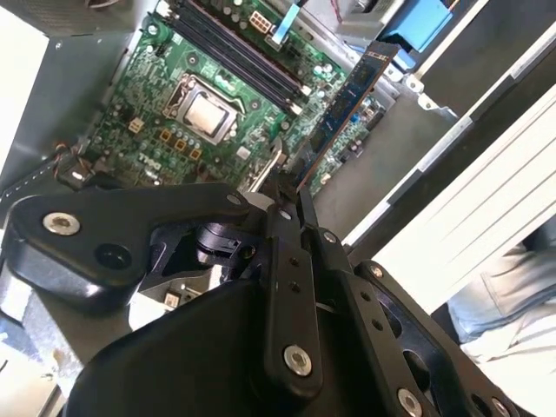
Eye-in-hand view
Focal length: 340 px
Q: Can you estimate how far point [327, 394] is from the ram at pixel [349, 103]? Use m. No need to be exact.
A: It's about 0.11 meters.
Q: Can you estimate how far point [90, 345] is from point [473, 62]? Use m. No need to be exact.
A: It's about 0.31 meters.
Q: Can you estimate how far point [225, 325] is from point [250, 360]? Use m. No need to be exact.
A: It's about 0.01 meters.
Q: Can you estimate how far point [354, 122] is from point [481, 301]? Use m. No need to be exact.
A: It's about 0.64 meters.
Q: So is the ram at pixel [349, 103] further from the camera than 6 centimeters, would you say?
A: Yes.
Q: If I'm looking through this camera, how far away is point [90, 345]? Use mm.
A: Close to 62 millimeters.
